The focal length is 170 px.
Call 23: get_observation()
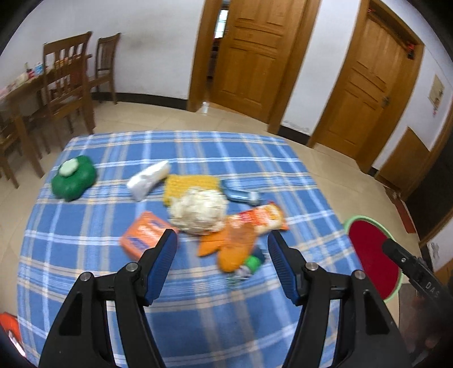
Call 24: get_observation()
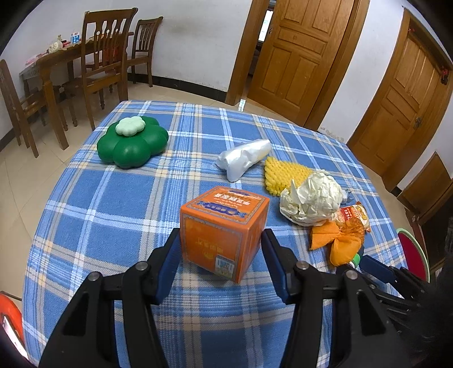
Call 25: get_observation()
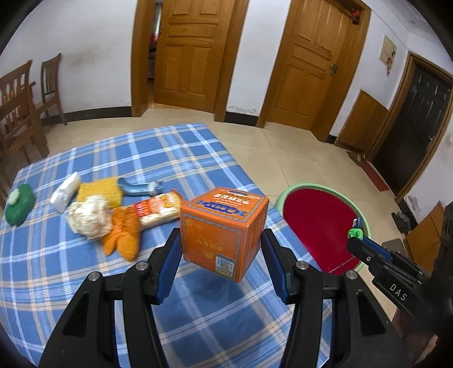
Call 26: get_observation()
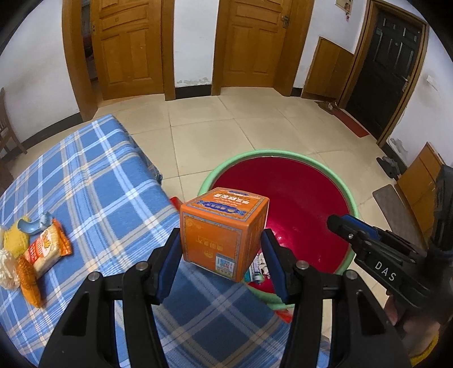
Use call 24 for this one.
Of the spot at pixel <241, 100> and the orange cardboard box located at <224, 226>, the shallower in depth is the orange cardboard box located at <224, 226>.
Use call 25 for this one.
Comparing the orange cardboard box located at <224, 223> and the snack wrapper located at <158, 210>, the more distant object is the snack wrapper.
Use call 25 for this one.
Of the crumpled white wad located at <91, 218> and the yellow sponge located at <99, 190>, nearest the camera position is the crumpled white wad.
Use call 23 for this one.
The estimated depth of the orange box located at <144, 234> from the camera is 16 centimetres.
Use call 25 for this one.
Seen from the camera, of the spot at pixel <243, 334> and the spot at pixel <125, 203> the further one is the spot at pixel <125, 203>.
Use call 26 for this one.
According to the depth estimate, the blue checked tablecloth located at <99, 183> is 19 centimetres from the camera.
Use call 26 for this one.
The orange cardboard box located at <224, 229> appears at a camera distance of 9 centimetres.
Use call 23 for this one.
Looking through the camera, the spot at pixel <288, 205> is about 28 centimetres away.
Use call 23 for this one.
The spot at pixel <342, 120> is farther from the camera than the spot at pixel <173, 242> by 146 centimetres.
